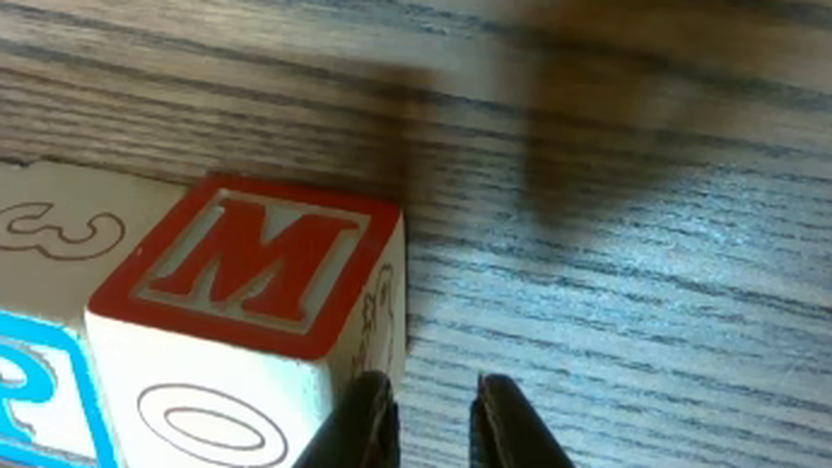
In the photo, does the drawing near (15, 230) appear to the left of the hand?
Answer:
yes
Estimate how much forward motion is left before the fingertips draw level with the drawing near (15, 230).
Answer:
19 mm.
